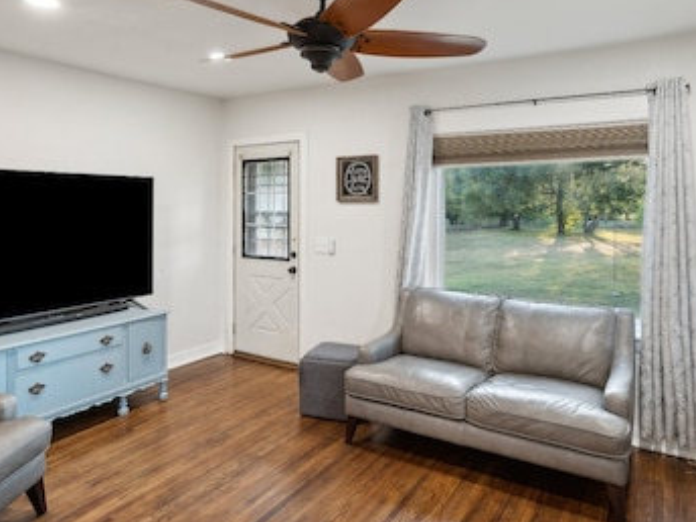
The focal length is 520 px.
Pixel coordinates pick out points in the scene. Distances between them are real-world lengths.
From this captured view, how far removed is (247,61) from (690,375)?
357 cm

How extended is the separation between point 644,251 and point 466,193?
1.35 meters

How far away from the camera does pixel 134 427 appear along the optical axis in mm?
3670

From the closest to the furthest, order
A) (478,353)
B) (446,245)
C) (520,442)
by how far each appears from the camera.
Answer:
(520,442) → (478,353) → (446,245)

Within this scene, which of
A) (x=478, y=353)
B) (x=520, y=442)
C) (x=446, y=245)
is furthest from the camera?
(x=446, y=245)

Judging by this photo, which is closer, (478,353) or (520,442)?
(520,442)

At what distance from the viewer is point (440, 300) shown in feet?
12.5

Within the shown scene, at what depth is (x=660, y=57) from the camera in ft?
10.7

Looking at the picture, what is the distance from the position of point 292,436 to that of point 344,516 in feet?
3.10

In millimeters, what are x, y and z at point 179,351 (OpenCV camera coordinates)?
(-1590, 817, 5018)

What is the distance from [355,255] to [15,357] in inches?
102

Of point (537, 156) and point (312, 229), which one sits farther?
point (312, 229)

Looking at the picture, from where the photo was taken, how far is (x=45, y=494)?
278 centimetres

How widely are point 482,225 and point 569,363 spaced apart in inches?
50.8

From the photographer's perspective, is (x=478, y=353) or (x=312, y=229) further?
(x=312, y=229)

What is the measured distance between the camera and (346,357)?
12.6 feet

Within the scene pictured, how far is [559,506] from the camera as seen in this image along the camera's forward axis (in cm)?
284

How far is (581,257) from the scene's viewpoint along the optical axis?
386 centimetres

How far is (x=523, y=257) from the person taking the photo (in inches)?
160

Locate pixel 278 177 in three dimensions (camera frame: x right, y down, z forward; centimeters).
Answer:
(-68, -84, 504)

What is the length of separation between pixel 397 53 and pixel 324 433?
2477 mm

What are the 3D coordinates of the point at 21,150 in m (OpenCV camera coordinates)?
(-2.36, -0.81, 3.67)

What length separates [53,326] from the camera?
3598 mm
